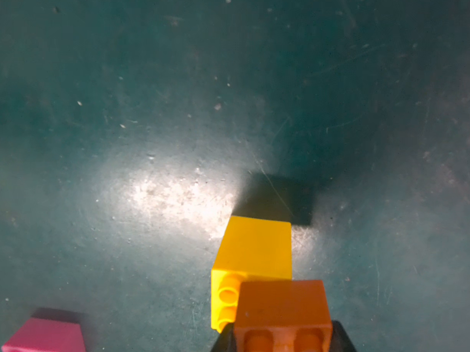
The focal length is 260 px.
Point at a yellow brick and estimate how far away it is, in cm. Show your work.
Position in the image: (253, 257)
Endpoints: (211, 274), (291, 274)
Span in pixels = 291 - 211 = 80 px
Real span ≈ 3.1 cm
Distance from the camera = focal length · real span / span in pixels = 260 · 3.1 / 80 = 10.1 cm
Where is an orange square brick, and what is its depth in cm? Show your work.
Position in the image: (284, 319)
Endpoints: (236, 342), (330, 340)
Span in pixels = √((330 - 236)² + (342 - 340)²) = 94 px
Real span ≈ 3.0 cm
Distance from the camera = focal length · real span / span in pixels = 260 · 3.0 / 94 = 8.3 cm
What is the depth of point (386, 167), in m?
0.12
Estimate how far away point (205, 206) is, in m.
0.13
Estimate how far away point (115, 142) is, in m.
0.12
